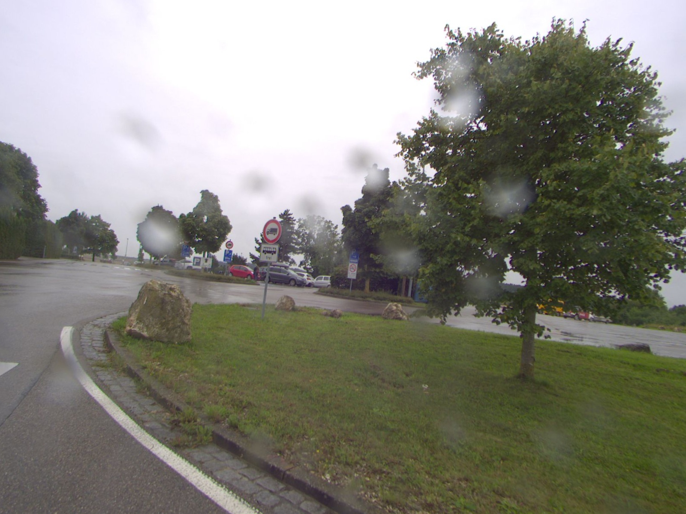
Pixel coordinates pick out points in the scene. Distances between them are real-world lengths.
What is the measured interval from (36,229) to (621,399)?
38.7 metres

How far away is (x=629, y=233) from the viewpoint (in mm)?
5104

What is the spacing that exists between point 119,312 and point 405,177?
6557 mm

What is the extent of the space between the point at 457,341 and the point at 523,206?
3.57m

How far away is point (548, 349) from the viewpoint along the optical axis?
9.41 m

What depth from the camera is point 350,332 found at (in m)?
10.1

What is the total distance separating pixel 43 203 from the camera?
1840 inches

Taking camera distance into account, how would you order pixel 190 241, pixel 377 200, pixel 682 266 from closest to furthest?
pixel 682 266
pixel 377 200
pixel 190 241

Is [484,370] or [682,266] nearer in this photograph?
[682,266]

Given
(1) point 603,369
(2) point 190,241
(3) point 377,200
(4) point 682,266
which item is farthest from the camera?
(2) point 190,241

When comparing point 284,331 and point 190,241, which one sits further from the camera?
point 190,241

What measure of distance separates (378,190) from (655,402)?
63.4 ft

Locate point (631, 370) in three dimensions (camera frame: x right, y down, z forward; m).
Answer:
(5.68, 2.17, 8.53)

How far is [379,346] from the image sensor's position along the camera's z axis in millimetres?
8793

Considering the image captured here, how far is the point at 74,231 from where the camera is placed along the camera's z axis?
58.4 m

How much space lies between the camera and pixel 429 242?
619cm

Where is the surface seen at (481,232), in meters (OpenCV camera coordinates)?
(2.16, -0.37, 6.74)

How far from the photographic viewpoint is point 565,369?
8278 millimetres

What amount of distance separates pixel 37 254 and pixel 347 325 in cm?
3252

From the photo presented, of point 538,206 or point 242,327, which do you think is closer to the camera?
point 538,206

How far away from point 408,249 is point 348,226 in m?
18.5

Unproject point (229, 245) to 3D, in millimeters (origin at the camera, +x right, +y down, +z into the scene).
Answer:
(-8665, -862, 31852)

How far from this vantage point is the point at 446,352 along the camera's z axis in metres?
8.87
